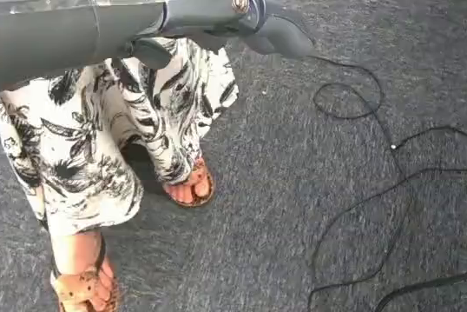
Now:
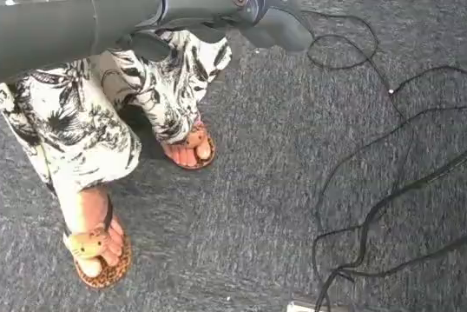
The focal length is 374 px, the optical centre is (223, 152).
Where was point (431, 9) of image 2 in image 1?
[436, 69]
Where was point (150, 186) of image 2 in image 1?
[145, 221]
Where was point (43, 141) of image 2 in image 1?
[45, 182]
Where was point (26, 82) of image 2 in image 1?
[37, 131]
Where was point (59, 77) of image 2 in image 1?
[74, 131]
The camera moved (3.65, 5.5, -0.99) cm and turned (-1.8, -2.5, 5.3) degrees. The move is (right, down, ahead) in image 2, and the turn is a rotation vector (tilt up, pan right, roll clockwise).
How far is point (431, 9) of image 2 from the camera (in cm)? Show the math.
Match in image 1: (436, 69)
Lens distortion: small
Corrected for the turn = (436, 69) rotated by (1.8, 2.5, -5.3) degrees = (451, 33)
Disparity in y = 33 - 9 = 24 px
Pixels from centre = 33 - 152 = -119 px
Depth = (focal length * move down - pixels from centre * move ahead) / disparity = (374 * 5.5 - (-119) * (-0.99)) / 24 = (2057 - 117.81) / 24 = 1939.19 / 24 = 80.8 cm
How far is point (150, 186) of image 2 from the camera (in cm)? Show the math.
Match in image 1: (145, 221)
Lens distortion: small
Corrected for the turn = (145, 221) rotated by (1.8, 2.5, -5.3) degrees = (168, 215)
Disparity in y = 215 - 186 = 29 px
Pixels from centre = 215 - 152 = 63 px
Depth = (focal length * move down - pixels from centre * move ahead) / disparity = (374 * 5.5 - 63 * (-0.99)) / 29 = (2057 - (-62.37)) / 29 = 2119.37 / 29 = 73.1 cm
